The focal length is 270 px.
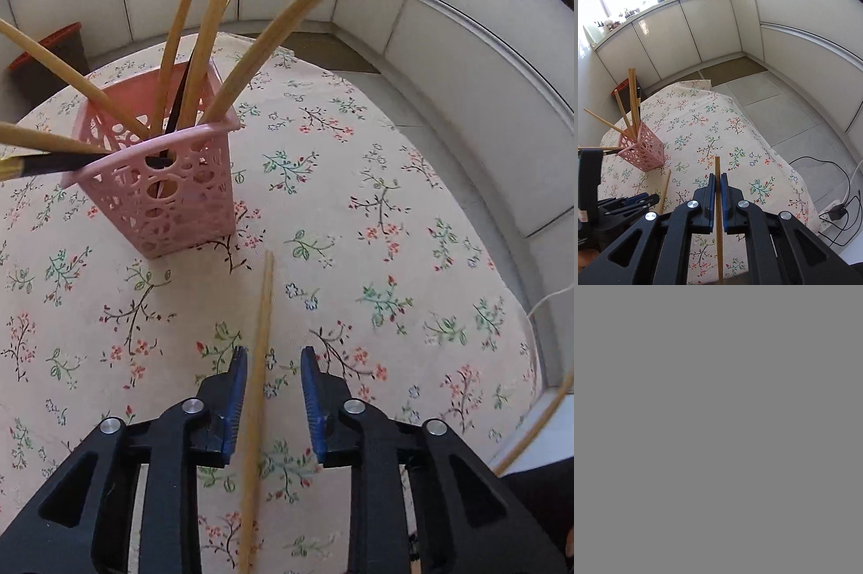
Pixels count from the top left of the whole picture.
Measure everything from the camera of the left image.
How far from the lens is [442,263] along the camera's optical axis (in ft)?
0.662

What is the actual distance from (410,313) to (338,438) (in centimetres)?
14.1

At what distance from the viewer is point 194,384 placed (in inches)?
6.04

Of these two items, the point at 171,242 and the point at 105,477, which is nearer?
the point at 105,477

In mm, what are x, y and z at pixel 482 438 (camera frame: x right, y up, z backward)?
(170, -129, -162)

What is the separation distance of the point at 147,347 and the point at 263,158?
0.563ft

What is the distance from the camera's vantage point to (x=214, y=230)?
0.174 m

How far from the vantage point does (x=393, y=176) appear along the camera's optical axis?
0.222 m

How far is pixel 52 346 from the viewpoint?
0.468ft

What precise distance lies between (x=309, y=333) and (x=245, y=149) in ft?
0.523

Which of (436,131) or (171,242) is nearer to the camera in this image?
(171,242)

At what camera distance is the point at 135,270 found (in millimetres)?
170

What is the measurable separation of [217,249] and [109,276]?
3.24 inches

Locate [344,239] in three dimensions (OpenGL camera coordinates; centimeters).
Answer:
(4.2, 3.4, -19.5)

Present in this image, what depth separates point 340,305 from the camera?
0.180 m

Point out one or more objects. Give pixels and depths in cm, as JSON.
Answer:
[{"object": "pink perforated basket", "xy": [169, 184], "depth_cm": 11.6}, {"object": "floral tablecloth", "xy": [364, 228], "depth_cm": 20.0}, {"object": "wooden chopstick", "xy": [258, 375], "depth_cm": 16.0}]

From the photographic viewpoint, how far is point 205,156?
0.106 meters

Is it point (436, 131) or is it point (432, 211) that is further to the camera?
point (436, 131)
